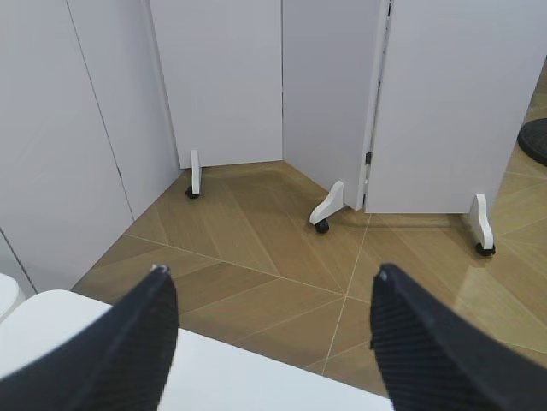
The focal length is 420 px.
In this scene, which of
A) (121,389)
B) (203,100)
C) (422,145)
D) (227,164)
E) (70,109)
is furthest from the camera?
(227,164)

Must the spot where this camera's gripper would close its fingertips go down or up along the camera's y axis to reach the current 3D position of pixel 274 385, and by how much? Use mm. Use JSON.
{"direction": "down", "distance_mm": 109}

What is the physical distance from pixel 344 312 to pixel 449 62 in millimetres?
697

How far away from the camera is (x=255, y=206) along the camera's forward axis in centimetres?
150.1

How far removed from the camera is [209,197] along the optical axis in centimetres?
155.4

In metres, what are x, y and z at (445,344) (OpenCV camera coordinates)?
(0.031, 0.029, 0.078)

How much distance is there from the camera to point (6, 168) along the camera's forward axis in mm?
930

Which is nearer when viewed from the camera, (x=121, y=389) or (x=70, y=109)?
(x=121, y=389)

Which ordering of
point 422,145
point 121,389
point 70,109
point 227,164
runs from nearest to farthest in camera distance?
point 121,389 → point 70,109 → point 422,145 → point 227,164

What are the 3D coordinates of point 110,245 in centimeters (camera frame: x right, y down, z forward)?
(-52.6, 18.0, 134.5)

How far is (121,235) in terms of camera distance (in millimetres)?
1396

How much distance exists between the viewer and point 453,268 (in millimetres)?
1249

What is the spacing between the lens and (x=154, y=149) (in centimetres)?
148.3

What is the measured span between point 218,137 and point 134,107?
330mm

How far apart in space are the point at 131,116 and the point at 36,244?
47.3 centimetres

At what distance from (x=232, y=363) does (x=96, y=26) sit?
3.470 ft

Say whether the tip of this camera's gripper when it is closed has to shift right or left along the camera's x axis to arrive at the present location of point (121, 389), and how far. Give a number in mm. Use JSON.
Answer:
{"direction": "left", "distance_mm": 28}

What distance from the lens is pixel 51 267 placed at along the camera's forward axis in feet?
3.644

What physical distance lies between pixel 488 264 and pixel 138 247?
1.078m

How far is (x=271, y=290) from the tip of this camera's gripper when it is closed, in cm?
110.6

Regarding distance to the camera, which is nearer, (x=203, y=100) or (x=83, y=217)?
(x=83, y=217)

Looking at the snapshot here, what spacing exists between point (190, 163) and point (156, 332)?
60.99 inches

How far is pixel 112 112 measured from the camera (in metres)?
1.224

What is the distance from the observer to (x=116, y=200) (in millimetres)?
1335

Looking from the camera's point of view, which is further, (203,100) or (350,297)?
(203,100)

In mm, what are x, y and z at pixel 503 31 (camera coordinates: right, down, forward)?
(545, -376, 1009)

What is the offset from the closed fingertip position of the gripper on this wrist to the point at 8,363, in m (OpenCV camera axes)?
(-0.196, 0.103, 0.190)
